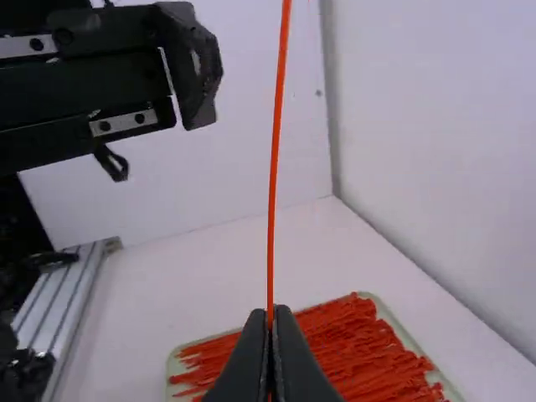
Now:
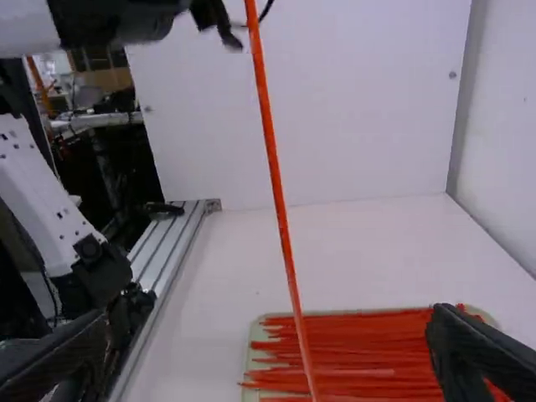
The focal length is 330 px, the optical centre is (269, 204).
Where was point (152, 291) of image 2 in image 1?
[48, 354]
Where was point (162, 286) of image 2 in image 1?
[62, 343]
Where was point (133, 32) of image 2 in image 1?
moved
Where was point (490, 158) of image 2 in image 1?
[360, 161]
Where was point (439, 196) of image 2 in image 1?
[327, 199]
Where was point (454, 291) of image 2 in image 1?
[350, 282]
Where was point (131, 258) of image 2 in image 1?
[18, 323]
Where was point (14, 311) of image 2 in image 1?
out of view
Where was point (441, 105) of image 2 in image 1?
[315, 120]
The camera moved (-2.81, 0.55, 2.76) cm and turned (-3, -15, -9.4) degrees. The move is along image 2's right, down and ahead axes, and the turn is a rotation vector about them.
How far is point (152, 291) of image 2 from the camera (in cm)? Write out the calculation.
Match in image 1: (48, 354)
Lens distortion: small
Corrected for the turn = (48, 354) rotated by (3, 15, 9.4) degrees = (143, 290)
Parallax in x = 143 - 152 = -9 px, too small to triangulate
Depth ~ 57.5 cm
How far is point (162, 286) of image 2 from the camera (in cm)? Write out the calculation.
Match in image 1: (62, 343)
Lens distortion: small
Corrected for the turn = (62, 343) rotated by (3, 15, 9.4) degrees = (154, 284)
Parallax in x = 154 - 162 = -8 px, too small to triangulate
Depth ~ 61.3 cm
